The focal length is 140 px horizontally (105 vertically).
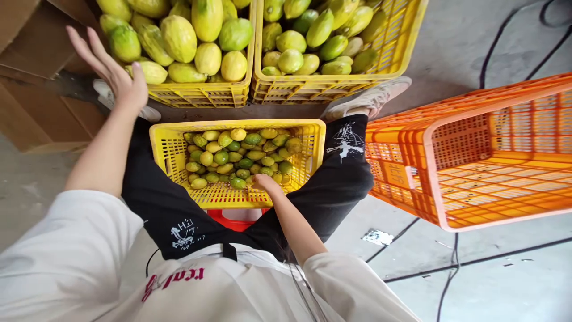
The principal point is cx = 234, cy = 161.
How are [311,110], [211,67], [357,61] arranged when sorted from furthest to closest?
[311,110]
[357,61]
[211,67]

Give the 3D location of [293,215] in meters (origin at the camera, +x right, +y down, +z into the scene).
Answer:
(0.135, 0.163, 0.317)

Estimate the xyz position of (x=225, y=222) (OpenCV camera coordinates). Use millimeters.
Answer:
(-31, 292, 506)

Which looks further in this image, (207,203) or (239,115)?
(239,115)

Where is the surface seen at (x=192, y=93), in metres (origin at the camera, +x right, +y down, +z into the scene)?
(-0.124, -0.273, 0.421)

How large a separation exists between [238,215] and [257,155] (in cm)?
46.9

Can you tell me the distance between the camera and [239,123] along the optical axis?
38.0cm

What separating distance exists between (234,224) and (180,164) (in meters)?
0.363

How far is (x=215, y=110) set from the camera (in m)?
0.615

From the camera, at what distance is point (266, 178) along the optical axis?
0.439 metres

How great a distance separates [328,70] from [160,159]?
1.857 ft

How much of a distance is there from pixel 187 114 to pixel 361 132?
0.667m

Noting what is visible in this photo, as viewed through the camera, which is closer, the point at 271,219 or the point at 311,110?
the point at 271,219

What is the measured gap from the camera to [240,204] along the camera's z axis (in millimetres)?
459

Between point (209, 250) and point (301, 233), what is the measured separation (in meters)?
0.208

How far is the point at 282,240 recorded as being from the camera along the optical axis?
1.128 ft

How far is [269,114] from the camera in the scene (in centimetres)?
60.8

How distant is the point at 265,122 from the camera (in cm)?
37.3

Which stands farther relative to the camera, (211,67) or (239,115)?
(239,115)

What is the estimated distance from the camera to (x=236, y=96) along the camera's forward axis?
0.447m

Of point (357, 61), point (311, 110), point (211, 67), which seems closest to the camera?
point (211, 67)

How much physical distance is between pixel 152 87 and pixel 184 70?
10.7cm

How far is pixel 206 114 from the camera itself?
629 mm
